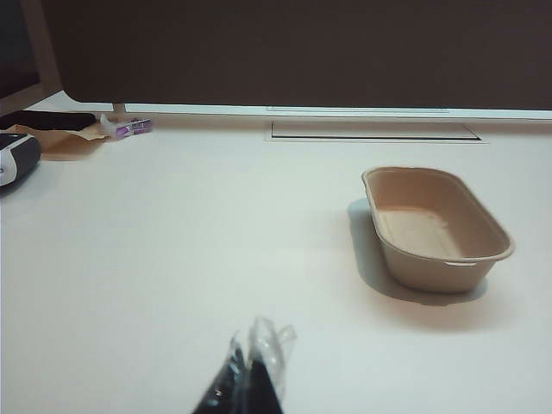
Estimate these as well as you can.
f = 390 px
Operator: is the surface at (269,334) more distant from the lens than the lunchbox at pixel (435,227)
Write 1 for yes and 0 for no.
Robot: 0
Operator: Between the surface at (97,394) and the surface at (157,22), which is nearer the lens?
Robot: Of the surface at (157,22) and the surface at (97,394), the camera is closer to the surface at (97,394).
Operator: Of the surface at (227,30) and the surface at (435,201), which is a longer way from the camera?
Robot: When the surface at (227,30) and the surface at (435,201) are compared by camera distance, the farther is the surface at (227,30).
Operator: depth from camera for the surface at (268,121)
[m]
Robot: From where the picture was taken, the surface at (268,121) is about 0.798 metres away.
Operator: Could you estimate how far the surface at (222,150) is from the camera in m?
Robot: The depth of the surface at (222,150) is 0.652 metres.
